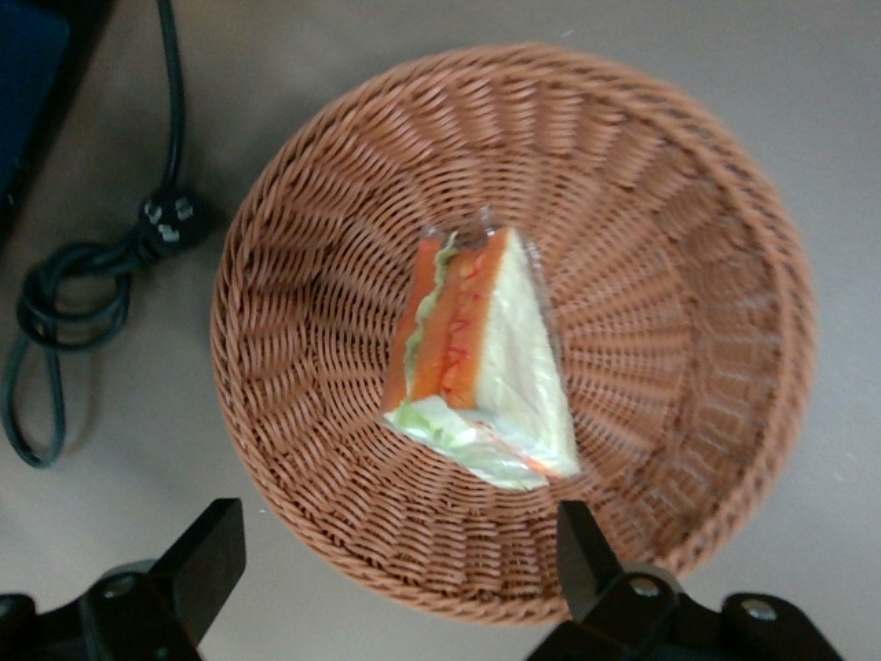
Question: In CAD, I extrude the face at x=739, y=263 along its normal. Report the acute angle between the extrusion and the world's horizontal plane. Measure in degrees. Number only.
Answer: 26

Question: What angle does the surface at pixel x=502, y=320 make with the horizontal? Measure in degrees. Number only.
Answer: 71

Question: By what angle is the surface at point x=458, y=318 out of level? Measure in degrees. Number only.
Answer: 67

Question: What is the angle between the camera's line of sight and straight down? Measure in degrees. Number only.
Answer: 14

